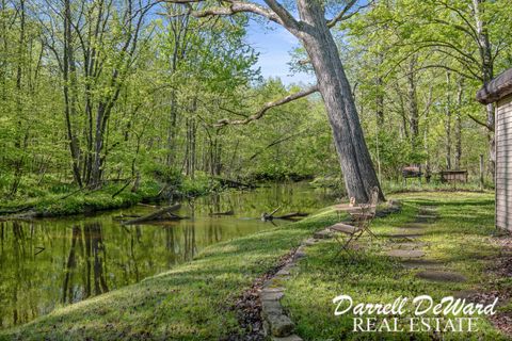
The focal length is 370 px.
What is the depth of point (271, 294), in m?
4.39
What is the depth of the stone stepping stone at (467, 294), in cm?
410.2
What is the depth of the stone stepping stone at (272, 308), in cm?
393.5
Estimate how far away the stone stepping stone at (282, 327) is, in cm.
348.4
